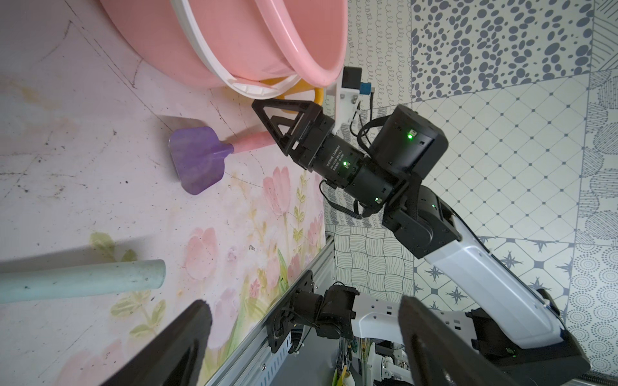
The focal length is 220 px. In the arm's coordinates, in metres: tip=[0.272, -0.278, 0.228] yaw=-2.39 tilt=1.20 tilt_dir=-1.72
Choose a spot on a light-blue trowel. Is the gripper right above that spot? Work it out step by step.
Light-blue trowel: at (84, 280)
Spot straight below the gripper: (105, 270)
Offset right in the image ≈ -0.013 m
Offset up in the image ≈ -0.005 m
Image right, in the arm's axes = (cos(yaw), sin(yaw)) = (cos(-2.39), sin(-2.39)) = (-0.731, -0.683)
Image up, in the arm's axes = (-sin(yaw), cos(yaw)) = (0.683, -0.731)
Move = offset right × image right + offset up × image up = -0.013 × (-0.731, -0.683) + (-0.005) × (0.683, -0.731) = (0.006, 0.013) m
New position = tip + move = (0.272, -0.278) + (0.006, 0.013) = (0.278, -0.265) m
Distance to move = √(0.006² + 0.013²) = 0.014 m
Lined up (within 0.02 m)? 0.014 < 0.02, so yes
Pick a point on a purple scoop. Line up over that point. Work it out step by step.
Purple scoop: at (197, 160)
Spot straight below the gripper: (105, 270)
Offset right in the image ≈ 0.086 m
Offset up in the image ≈ 0.108 m
Image right, in the arm's axes = (cos(yaw), sin(yaw)) = (cos(-2.39), sin(-2.39)) = (-0.731, -0.683)
Image up, in the arm's axes = (-sin(yaw), cos(yaw)) = (0.683, -0.731)
Move = offset right × image right + offset up × image up = 0.086 × (-0.731, -0.683) + 0.108 × (0.683, -0.731) = (0.011, -0.138) m
New position = tip + move = (0.272, -0.278) + (0.011, -0.138) = (0.283, -0.416) m
Distance to move = √(0.011² + (-0.138)²) = 0.138 m
Lined up before moving (within 0.02 m)? 0.138 ≥ 0.02, so no
